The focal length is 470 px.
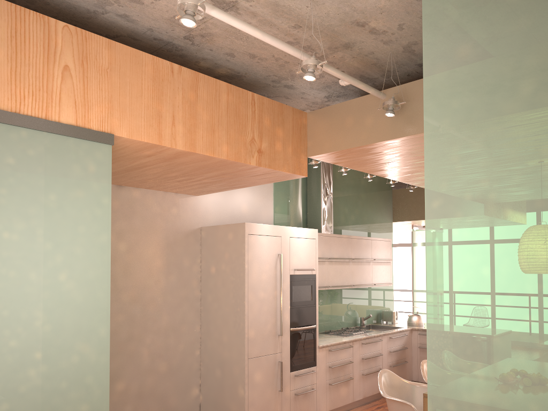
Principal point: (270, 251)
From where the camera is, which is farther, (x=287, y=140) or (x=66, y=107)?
(x=287, y=140)

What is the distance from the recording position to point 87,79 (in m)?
2.73

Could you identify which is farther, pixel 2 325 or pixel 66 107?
pixel 66 107

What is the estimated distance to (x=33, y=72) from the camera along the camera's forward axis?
252cm

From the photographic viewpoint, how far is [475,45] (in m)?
2.14

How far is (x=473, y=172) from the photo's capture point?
2.13 metres

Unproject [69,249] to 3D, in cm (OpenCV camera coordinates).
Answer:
(-112, -1, 263)

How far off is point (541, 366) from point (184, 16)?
2136mm

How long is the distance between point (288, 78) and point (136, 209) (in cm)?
196

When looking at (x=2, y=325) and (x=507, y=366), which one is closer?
(x=507, y=366)

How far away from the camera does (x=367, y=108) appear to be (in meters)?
3.75

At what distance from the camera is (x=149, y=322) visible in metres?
4.78

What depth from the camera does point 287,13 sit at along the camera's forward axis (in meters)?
2.93

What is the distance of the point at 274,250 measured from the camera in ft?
16.7

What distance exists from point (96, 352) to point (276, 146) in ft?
7.00

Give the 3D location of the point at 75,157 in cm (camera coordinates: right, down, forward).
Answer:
(-110, -53, 267)

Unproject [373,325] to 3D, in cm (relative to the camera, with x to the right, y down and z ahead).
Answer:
(166, 119, 762)

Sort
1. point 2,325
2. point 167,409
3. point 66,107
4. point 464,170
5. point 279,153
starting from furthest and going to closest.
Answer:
point 167,409, point 279,153, point 66,107, point 2,325, point 464,170

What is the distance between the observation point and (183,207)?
16.8 feet

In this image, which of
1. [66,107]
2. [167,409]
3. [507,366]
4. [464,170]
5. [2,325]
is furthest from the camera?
[167,409]

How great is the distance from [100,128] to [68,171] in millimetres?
337

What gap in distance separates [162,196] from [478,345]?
3630 millimetres

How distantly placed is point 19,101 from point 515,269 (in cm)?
254
